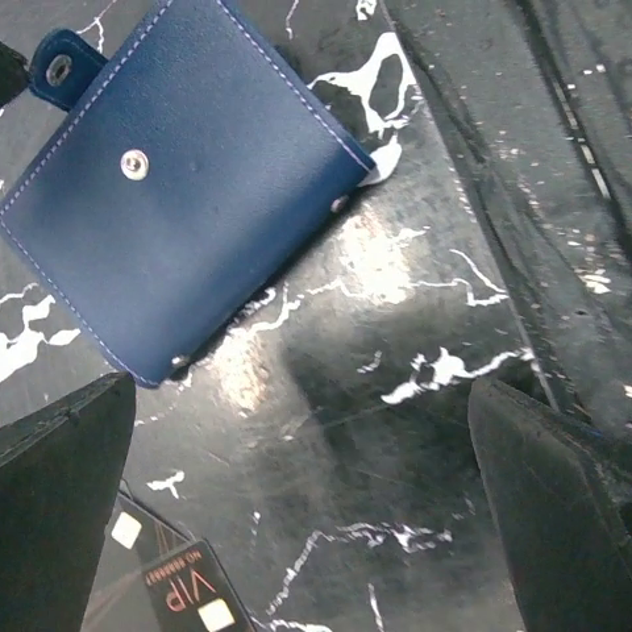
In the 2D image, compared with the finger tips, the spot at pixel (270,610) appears lower.
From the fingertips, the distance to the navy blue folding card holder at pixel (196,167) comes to 7 cm.
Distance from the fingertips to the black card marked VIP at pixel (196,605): 11 cm.
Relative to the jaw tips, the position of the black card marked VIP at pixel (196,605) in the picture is lower.
